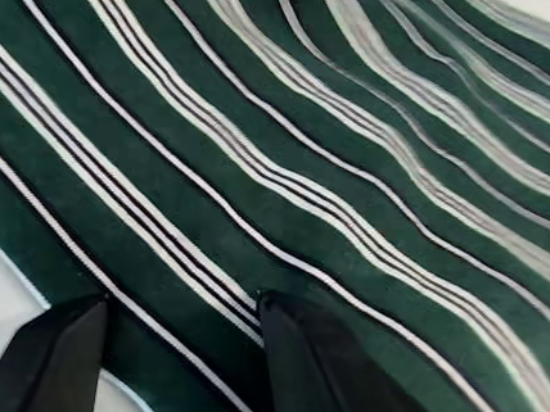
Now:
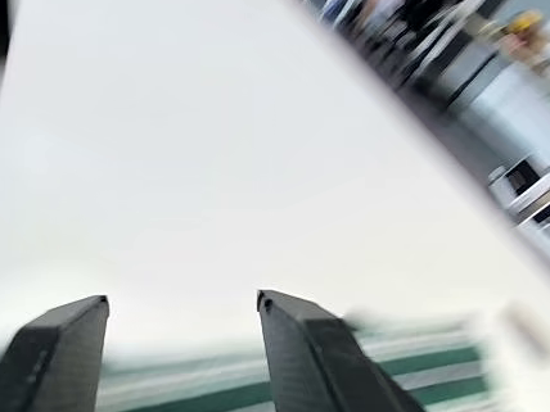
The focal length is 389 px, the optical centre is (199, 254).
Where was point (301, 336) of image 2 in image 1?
on the gripper
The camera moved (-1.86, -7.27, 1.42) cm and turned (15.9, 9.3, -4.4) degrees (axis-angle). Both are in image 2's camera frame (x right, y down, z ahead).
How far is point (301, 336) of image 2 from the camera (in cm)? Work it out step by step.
In image 1: it moves with the camera, so can't triangulate
Depth ≈ 7.3 cm
